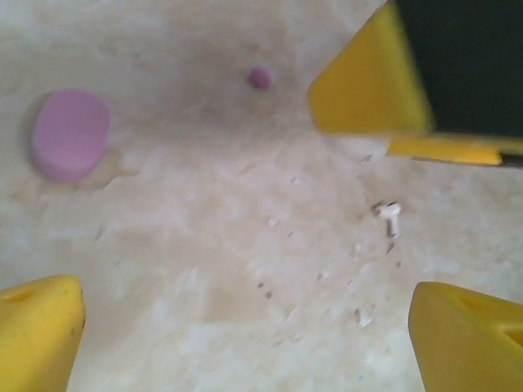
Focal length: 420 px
I'm curious how wide the pink pebble-shaped case at (71,133) is. (Unit: centimeters) Round it.
=> 4
Checking: how far is the pink pebble-shaped case at (71,133) from my camera right now (centimeters)? Round it.
=> 25
What is the longest measurement of the pink pebble-shaped case at (71,133) (centimeters)? Round it.
=> 6
